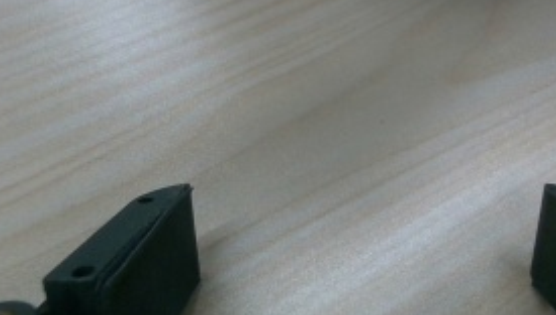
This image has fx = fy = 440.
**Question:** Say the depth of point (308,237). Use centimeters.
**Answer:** Its depth is about 11.1 centimeters.

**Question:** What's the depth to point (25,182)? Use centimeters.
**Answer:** About 12.6 centimeters from the camera.

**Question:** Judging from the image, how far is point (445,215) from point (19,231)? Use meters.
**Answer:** Straight line: 0.110 meters.

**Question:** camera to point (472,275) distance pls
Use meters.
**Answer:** Maybe 0.102 meters.

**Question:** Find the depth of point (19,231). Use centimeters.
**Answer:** It's roughly 11.9 centimeters from the lens.

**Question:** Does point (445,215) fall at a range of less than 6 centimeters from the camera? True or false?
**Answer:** False.

